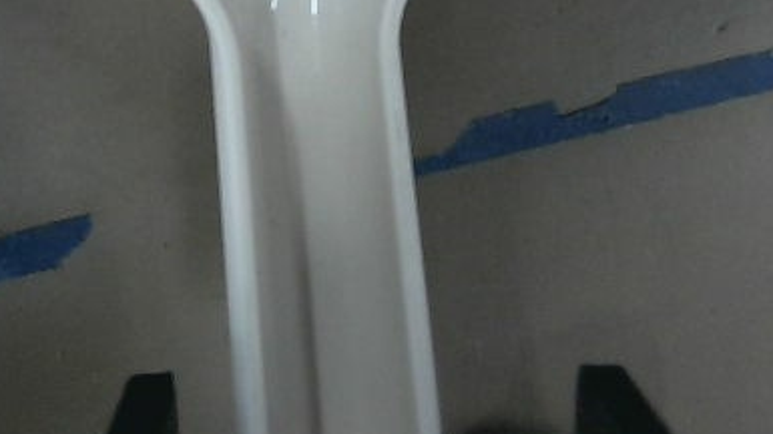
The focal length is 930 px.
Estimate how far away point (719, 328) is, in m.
0.227
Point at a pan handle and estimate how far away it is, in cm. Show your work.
Position in the image: (328, 308)
Edge pixels: (228, 262), (420, 250)
Apparent size = sqrt((420 - 228)^2 + (262 - 250)^2) = 192 px
Physical size: about 2.9 cm
Depth = focal length * physical size / apparent size = 930 * 2.9 / 192 = 14.0 cm
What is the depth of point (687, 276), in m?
0.225
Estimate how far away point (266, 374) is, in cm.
13.4
